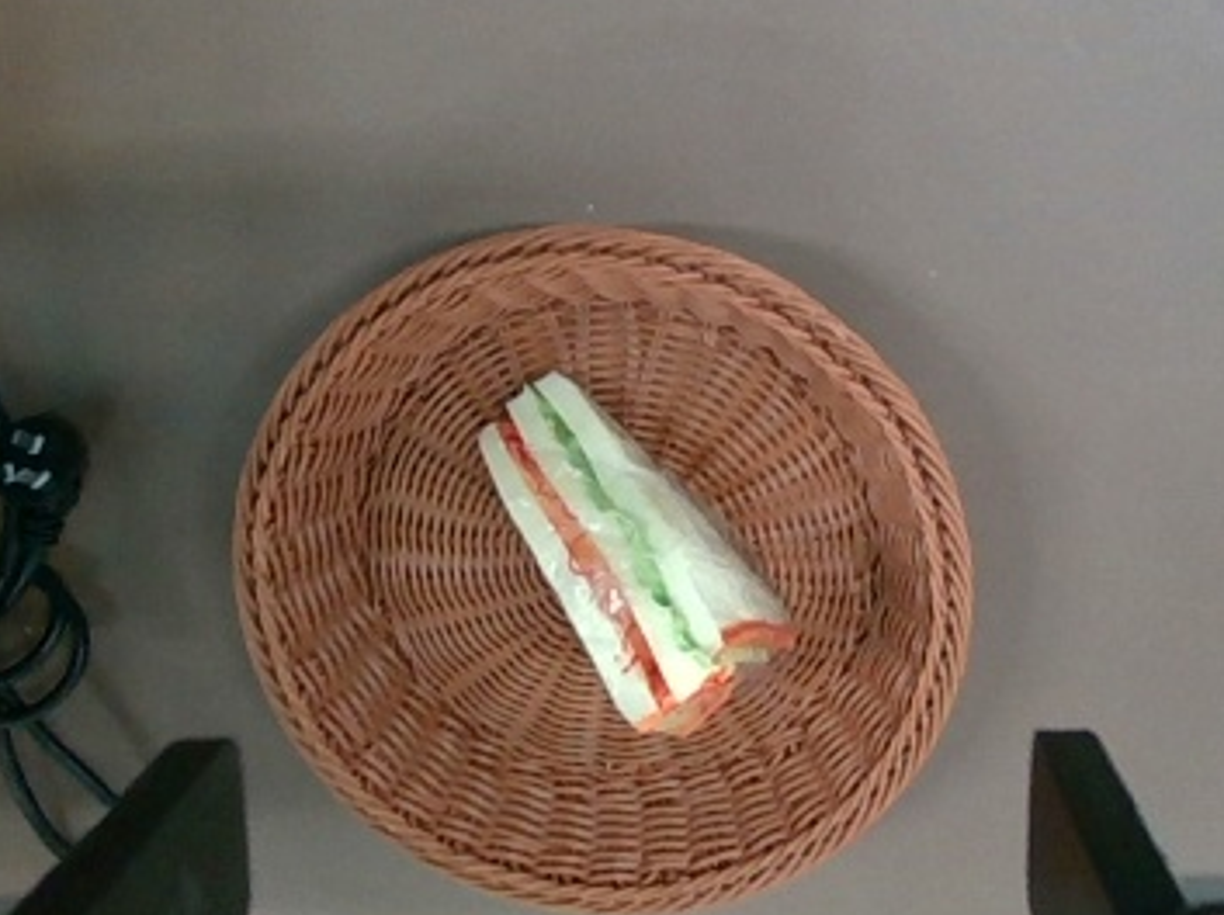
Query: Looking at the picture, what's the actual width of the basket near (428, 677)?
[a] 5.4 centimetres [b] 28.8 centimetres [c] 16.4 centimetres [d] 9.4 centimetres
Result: [b] 28.8 centimetres
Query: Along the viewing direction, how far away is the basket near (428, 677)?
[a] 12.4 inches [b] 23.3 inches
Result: [b] 23.3 inches
